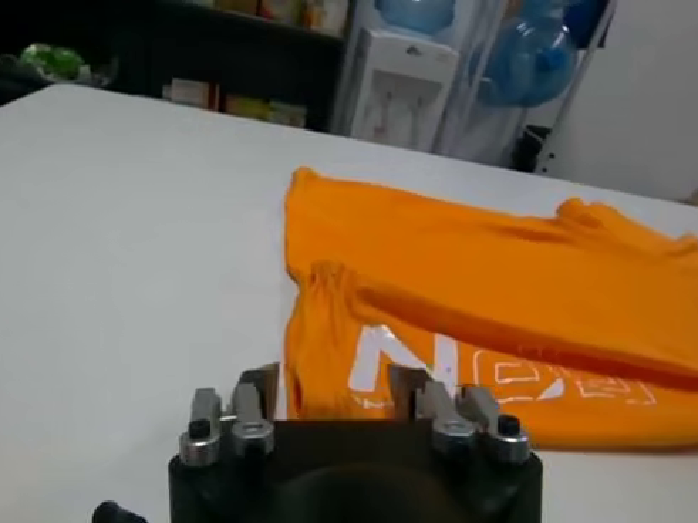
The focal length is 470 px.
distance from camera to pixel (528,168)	189.7cm
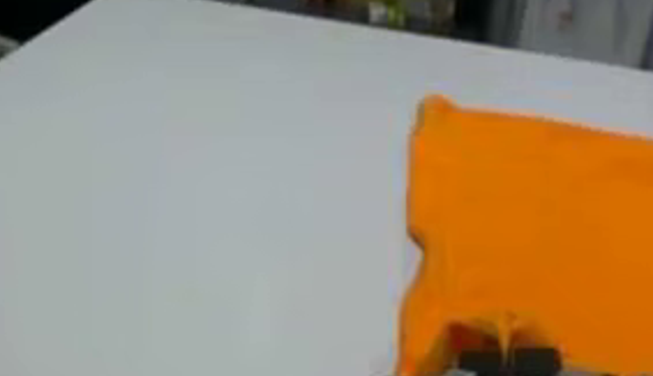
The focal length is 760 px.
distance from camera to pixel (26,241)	40.9cm
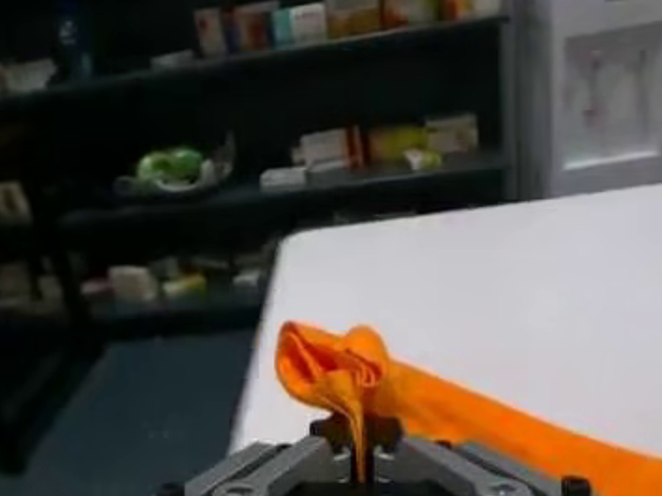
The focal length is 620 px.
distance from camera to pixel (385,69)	186.3cm
